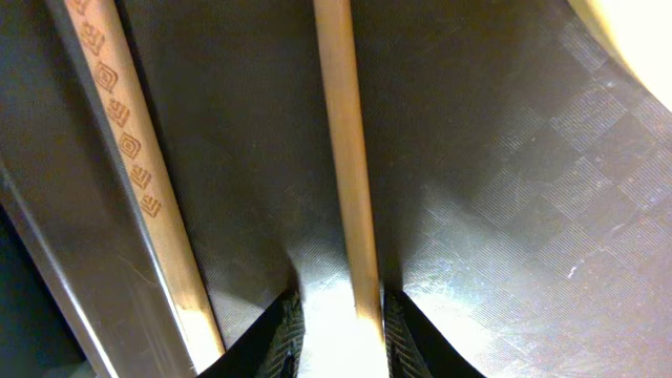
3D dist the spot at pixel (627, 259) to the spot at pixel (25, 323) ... 16 cm
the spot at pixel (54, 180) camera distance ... 8 cm
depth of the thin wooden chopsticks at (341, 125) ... 7 cm
